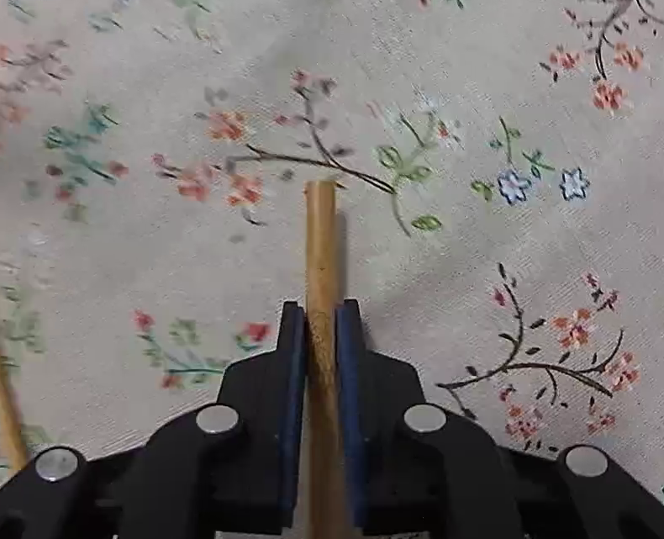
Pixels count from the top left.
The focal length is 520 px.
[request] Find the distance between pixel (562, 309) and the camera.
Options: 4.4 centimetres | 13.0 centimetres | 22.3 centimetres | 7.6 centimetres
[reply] 13.0 centimetres
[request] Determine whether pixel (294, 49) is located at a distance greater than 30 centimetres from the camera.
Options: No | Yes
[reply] No
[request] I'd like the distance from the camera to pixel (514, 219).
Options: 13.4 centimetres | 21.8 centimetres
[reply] 13.4 centimetres
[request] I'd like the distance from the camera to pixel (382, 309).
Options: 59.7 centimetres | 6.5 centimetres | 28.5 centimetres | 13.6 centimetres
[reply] 13.6 centimetres
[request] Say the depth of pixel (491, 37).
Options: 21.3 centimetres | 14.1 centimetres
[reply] 14.1 centimetres
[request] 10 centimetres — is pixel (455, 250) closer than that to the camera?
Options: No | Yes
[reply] No
